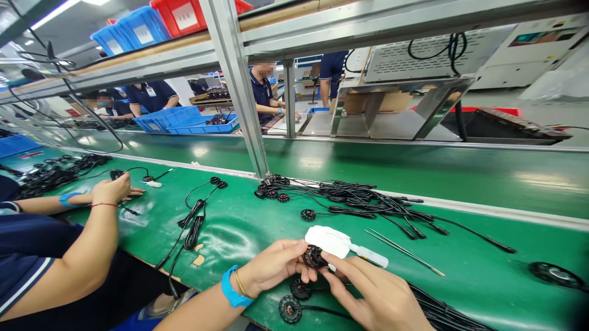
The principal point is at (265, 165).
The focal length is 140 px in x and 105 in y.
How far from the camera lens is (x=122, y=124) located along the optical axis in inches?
68.30

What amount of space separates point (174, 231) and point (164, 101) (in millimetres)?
1767

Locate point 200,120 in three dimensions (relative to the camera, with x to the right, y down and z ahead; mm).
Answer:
(-649, -591, 1437)

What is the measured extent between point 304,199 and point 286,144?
46.8cm

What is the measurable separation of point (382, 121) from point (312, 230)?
107.0cm

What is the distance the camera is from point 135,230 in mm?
442

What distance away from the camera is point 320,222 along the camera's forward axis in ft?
1.27

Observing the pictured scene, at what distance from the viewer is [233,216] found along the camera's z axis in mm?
436

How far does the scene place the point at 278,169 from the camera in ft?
2.12

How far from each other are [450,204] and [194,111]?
1.78 metres

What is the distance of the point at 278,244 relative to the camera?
0.884 ft

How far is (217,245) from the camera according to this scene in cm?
36.2

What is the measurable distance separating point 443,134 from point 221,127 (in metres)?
1.26

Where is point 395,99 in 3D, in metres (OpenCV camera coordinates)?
(0.922, -0.619, 1.023)

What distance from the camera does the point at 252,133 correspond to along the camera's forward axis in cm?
39.4

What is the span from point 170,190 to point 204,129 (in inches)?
28.57

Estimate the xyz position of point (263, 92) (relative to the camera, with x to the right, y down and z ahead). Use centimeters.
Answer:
(-1.9, -84.0, 125.2)

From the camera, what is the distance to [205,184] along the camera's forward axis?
22.76 inches
